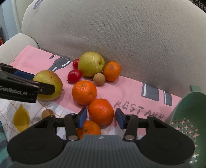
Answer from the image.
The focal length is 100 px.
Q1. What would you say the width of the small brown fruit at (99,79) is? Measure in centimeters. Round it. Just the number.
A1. 3

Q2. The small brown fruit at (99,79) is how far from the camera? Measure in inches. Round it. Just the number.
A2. 8

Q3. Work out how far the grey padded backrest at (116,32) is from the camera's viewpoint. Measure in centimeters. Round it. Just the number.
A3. 19

